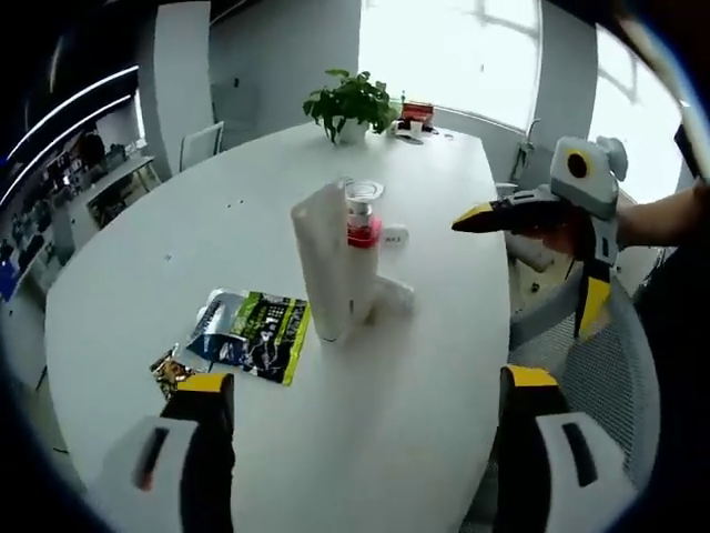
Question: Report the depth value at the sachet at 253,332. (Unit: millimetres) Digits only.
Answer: 261

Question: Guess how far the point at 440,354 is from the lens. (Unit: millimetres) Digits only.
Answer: 254

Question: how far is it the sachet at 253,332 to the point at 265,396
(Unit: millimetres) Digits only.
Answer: 84

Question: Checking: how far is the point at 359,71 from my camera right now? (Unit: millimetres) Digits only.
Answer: 1795

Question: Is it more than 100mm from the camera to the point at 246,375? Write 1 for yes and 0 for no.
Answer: 1

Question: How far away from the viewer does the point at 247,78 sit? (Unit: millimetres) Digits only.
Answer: 2029

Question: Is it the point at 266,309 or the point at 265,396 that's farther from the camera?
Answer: point at 266,309

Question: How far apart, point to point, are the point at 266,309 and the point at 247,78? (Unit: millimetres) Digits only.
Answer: 3296

